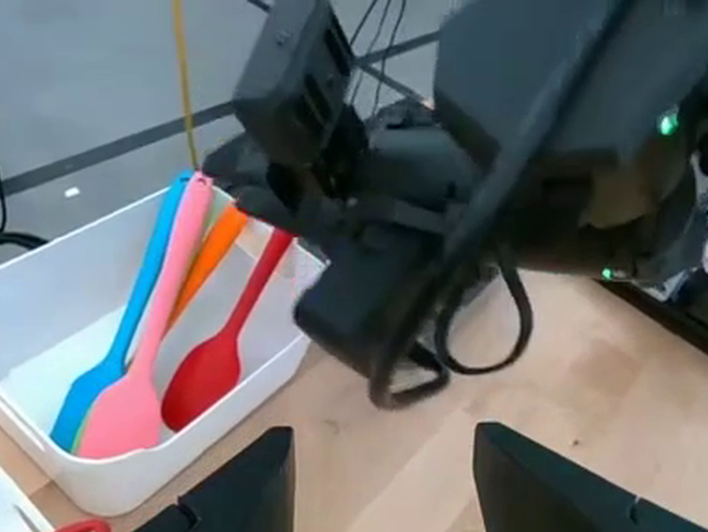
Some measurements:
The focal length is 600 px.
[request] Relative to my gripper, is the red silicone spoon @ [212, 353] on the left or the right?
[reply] Left
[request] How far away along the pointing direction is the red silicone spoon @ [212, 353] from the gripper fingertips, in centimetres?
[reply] 25.6 cm
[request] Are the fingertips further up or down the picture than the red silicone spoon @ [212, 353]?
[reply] Down
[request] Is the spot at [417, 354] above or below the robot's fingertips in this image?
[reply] Above
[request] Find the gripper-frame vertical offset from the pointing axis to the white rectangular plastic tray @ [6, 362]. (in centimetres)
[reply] Down 8.4 cm
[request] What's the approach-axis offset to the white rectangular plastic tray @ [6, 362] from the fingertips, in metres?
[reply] 0.244 m
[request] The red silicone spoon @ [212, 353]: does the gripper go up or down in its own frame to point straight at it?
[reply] Down
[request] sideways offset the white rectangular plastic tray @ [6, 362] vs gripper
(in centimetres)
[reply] Left 20.8 cm
